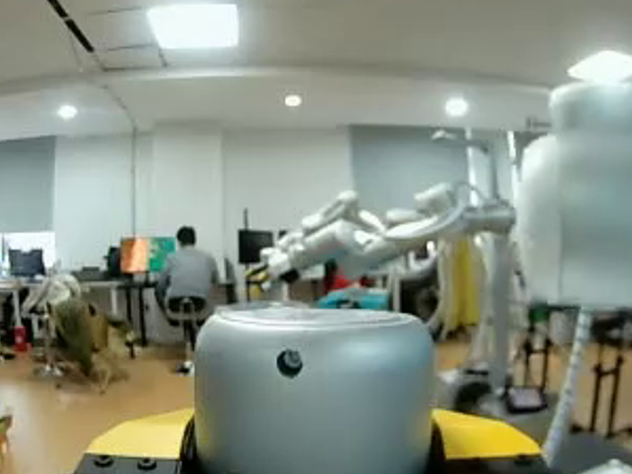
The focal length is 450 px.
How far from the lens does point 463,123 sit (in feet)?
17.09

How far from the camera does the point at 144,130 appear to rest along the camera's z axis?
4808mm

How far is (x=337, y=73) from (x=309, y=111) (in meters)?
0.99

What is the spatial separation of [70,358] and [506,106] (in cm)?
502.4

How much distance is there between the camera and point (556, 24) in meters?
2.75

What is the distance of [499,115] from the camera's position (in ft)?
16.13

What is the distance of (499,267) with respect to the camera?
2.10 metres

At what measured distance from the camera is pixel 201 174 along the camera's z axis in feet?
15.84

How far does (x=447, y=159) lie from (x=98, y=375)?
14.633ft

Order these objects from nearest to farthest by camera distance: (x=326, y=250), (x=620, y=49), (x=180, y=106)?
(x=326, y=250) < (x=620, y=49) < (x=180, y=106)

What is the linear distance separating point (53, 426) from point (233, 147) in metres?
3.49

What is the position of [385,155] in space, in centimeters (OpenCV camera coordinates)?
(81.8, -95.2, 515.4)

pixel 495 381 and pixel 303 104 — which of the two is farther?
pixel 303 104

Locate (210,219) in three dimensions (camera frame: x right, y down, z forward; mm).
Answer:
(-1161, -193, 4836)

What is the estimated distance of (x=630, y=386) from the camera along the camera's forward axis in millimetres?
2395

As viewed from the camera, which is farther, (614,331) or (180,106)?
(180,106)

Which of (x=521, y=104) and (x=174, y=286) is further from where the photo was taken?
(x=521, y=104)

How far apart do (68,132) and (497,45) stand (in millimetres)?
4668

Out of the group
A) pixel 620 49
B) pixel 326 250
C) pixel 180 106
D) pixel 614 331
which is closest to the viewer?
pixel 326 250

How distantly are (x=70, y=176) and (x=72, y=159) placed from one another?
203 millimetres

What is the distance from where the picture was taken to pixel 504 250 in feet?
6.88

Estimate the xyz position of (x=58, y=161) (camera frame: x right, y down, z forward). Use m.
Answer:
(-3.072, -0.871, 4.654)

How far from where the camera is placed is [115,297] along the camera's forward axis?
447.9cm
